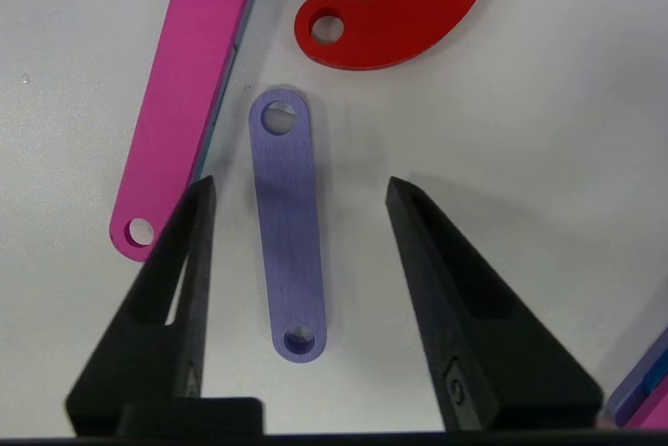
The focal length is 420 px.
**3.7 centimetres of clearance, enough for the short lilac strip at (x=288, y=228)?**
yes

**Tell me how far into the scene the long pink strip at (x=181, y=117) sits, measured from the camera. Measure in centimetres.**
The camera is 12.3 centimetres from the long pink strip at (x=181, y=117).

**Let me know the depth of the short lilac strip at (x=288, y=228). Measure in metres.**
Close to 0.134 metres.

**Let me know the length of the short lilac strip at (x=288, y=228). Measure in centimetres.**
Somewhere around 9.0 centimetres.

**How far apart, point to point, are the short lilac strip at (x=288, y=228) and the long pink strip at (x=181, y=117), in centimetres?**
4.7 centimetres or so.

